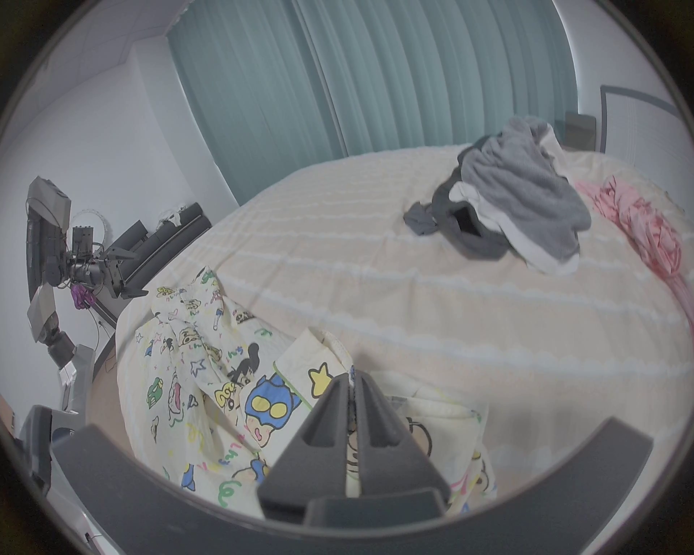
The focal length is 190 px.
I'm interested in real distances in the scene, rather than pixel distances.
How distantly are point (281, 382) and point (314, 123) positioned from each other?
5.435 feet

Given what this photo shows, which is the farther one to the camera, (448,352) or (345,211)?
(345,211)

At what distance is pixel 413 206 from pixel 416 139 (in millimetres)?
1141

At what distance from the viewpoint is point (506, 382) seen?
0.105 meters

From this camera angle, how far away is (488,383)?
0.361 feet

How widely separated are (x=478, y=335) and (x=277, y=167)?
6.472ft

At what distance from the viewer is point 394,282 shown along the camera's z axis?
0.214m

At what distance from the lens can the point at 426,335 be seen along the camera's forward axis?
0.157 meters

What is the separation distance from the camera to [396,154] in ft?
2.663

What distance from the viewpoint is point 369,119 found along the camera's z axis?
3.447 ft

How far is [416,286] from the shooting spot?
0.658ft

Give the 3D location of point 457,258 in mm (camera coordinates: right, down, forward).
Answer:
(137, -23, 212)

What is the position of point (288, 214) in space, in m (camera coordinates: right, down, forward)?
(-0.173, -0.186, 0.518)

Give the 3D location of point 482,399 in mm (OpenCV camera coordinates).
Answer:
(100, 90, 105)

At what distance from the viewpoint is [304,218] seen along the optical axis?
17.55 inches

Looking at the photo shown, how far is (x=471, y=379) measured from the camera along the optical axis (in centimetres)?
11.8

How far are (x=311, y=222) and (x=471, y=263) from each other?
1.099 feet

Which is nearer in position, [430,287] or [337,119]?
[430,287]

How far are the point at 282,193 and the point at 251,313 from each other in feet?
2.319

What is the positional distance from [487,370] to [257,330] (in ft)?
0.739

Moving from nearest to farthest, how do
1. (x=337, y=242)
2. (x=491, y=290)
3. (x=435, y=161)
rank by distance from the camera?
(x=491, y=290) < (x=337, y=242) < (x=435, y=161)

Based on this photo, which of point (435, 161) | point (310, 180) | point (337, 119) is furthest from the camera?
point (337, 119)

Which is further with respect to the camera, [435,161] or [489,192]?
[435,161]
